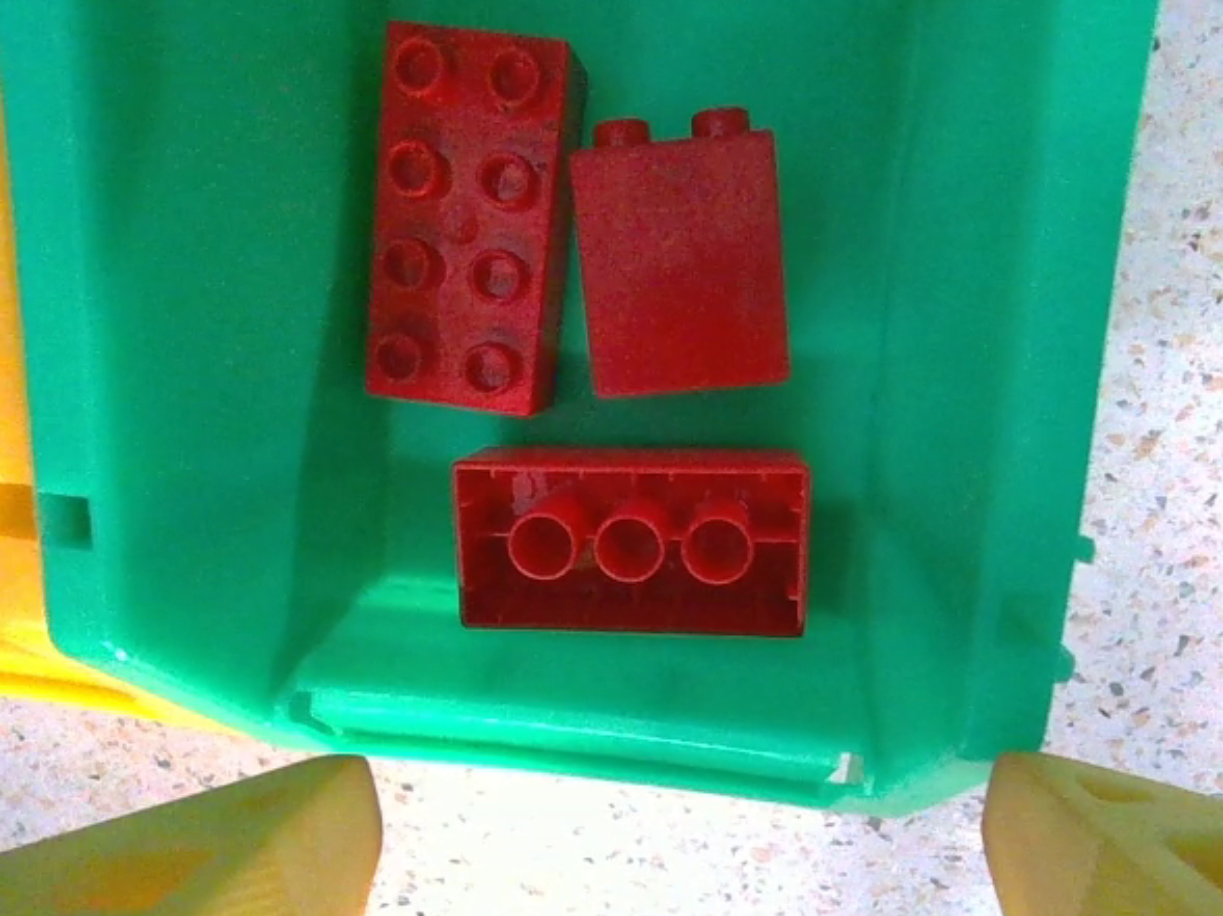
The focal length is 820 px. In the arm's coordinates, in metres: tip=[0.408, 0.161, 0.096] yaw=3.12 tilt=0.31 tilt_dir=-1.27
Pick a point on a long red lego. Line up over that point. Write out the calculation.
Long red lego: at (588, 539)
Spot straight below the gripper: (707, 645)
Error right in the picture ~ -0.022 m
Error up in the picture ~ 0.018 m
Picture right, in the arm's axes = (cos(yaw), sin(yaw)) = (cos(3.12), sin(3.12)) = (-1.000, 0.022)
Picture up, in the arm's axes = (-sin(yaw), cos(yaw)) = (-0.022, -1.000)
Move = error right * picture right + error up * picture up = -0.022 * (-1.000, 0.022) + 0.018 * (-0.022, -1.000) = (0.022, -0.018) m
Target = tip + move = (0.408, 0.161) + (0.022, -0.018) = (0.430, 0.143) m
Distance to move = sqrt(0.022**2 + (-0.018)**2) = 0.028 m
Already lined up (within 0.02 m)? 0.028 >= 0.02, so no
